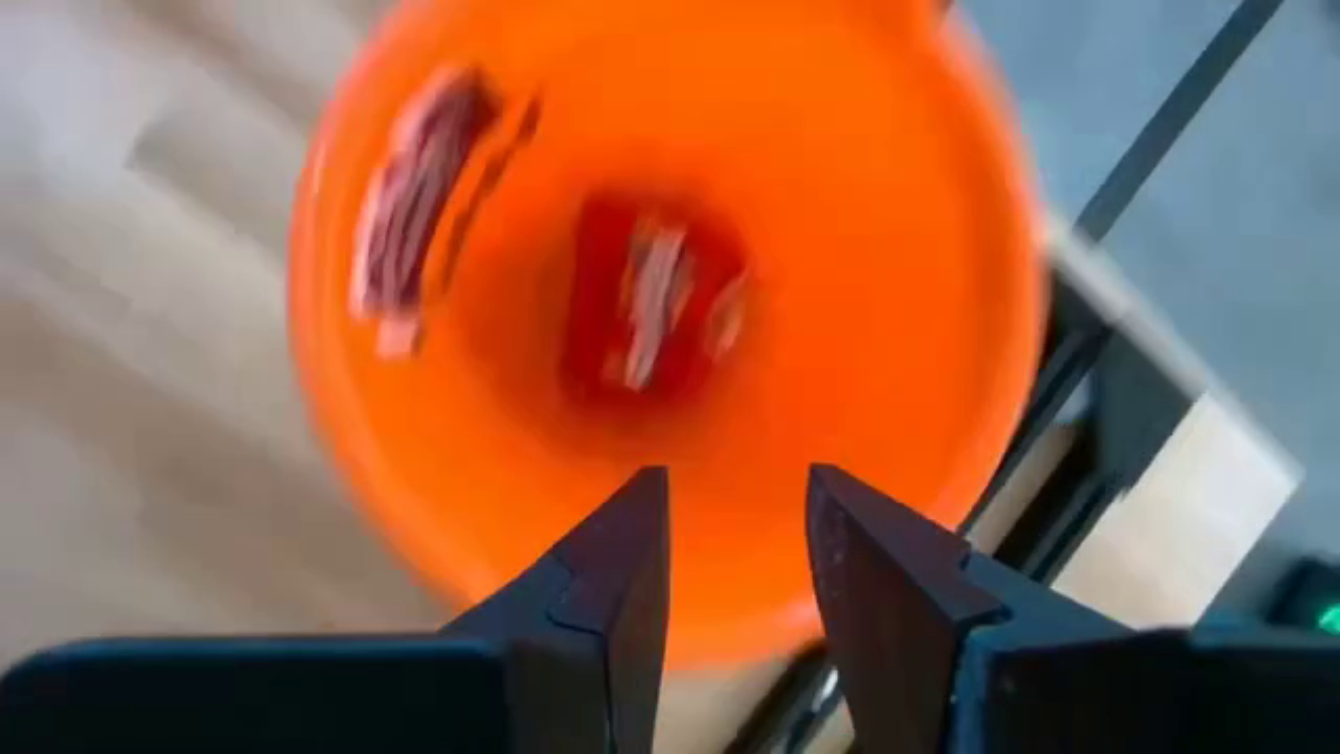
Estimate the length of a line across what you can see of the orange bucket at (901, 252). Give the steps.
Physical span ≈ 16.9 cm
Edges: (289, 335), (1039, 335)
Span in pixels = 1039 − 289 = 750 px
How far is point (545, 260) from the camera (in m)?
0.258
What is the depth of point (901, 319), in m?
0.199
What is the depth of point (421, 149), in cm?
15.2
